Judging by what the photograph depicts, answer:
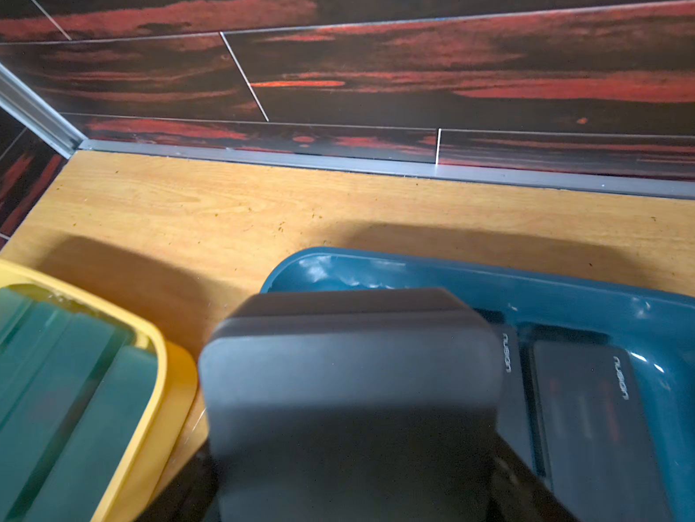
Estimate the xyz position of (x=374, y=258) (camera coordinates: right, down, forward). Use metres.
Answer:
(0.023, -0.002, 0.252)

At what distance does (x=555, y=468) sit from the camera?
207 mm

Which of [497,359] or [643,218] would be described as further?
[643,218]

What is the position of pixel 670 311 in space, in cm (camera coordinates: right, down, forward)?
(21.7, 3.1, 20.3)

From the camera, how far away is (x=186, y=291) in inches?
14.21

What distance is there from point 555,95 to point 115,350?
50.1 cm

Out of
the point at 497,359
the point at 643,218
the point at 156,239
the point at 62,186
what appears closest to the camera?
the point at 497,359

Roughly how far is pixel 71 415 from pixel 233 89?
374 millimetres

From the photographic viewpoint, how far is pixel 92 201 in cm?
46.6

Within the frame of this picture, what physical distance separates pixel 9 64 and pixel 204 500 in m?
0.681

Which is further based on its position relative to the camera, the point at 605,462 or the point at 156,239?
the point at 156,239

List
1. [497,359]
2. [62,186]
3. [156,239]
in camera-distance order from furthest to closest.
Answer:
[62,186], [156,239], [497,359]

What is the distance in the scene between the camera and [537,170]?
0.347m

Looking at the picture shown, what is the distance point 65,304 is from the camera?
340 millimetres

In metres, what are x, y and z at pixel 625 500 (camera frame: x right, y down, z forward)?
(0.178, 0.143, 0.194)

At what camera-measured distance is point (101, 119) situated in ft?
1.594

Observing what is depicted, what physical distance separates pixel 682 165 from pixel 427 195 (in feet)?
0.811

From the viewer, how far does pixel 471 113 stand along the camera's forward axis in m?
0.311

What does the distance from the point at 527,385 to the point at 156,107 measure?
0.554 m

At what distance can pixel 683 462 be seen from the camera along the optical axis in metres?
0.216

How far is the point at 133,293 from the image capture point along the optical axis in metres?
0.374

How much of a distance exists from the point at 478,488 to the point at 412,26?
0.299 meters

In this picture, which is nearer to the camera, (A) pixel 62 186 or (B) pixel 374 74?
(B) pixel 374 74
